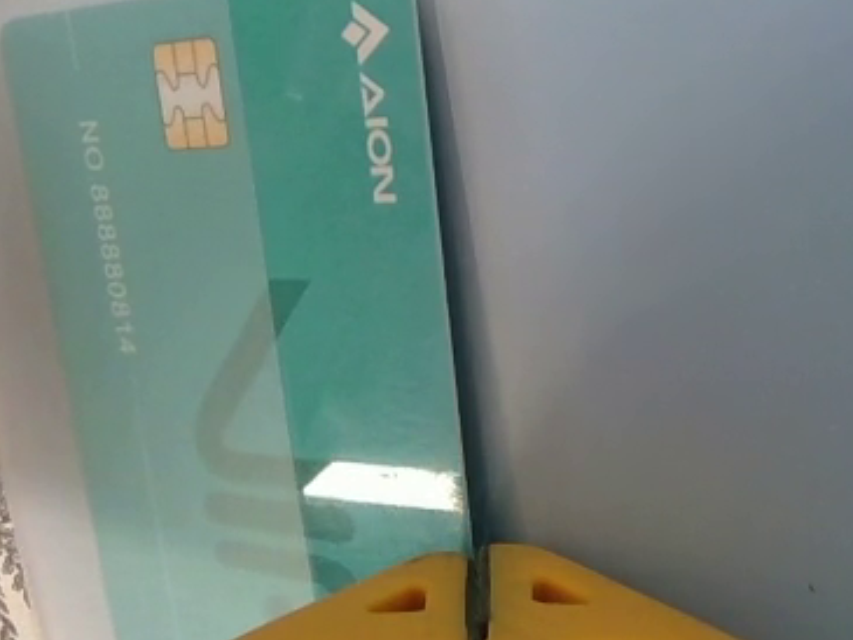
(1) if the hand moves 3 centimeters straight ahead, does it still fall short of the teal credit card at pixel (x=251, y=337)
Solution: No.
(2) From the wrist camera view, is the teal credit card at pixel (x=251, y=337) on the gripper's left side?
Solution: Yes.
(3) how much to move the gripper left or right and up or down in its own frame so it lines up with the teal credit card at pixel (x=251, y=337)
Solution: Left: 2.5 centimeters and up: 2.0 centimeters.
